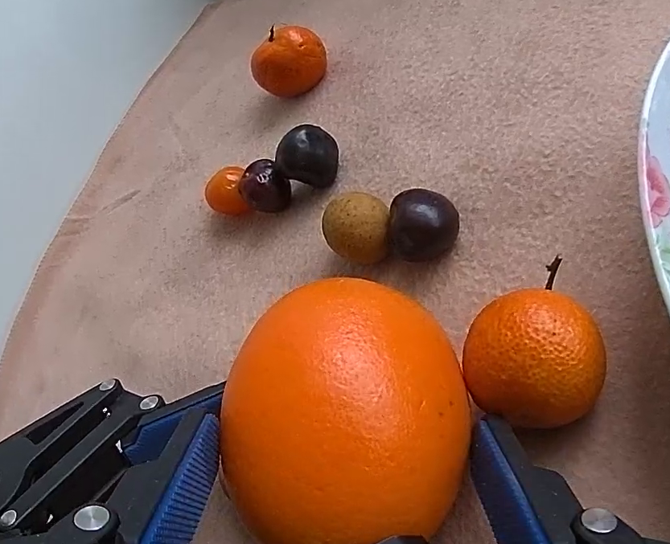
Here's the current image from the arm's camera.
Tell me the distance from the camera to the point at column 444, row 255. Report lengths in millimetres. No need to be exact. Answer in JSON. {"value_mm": 166}
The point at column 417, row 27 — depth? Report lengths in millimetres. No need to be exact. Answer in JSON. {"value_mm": 223}
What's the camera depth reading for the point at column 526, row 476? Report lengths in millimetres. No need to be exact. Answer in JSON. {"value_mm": 87}
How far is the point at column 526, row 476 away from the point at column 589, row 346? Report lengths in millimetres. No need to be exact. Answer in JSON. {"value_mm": 36}
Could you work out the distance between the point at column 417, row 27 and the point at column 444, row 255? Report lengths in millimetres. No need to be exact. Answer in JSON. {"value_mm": 130}
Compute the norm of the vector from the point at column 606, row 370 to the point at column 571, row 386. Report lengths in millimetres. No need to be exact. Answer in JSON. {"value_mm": 15}
